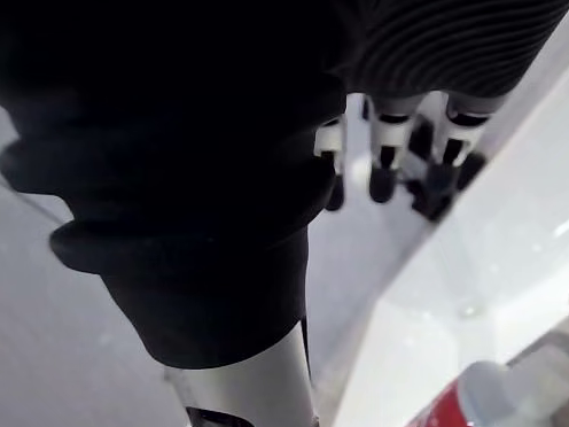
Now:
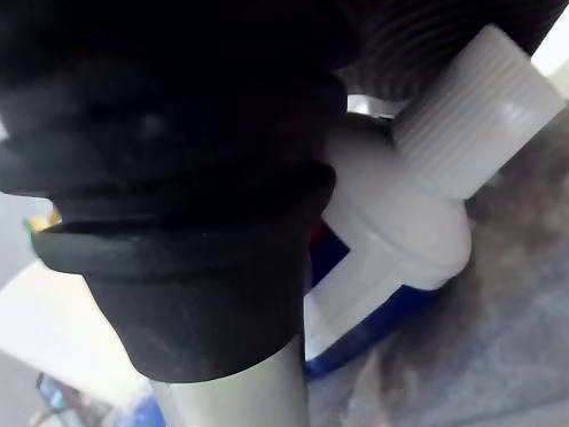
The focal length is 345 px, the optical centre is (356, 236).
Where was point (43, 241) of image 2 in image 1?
on the gripper
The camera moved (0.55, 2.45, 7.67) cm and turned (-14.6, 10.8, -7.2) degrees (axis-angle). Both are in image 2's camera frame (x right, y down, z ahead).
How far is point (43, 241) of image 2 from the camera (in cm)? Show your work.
Same point in image 1: it moves with the camera, so can't triangulate
Depth ≈ 6.2 cm
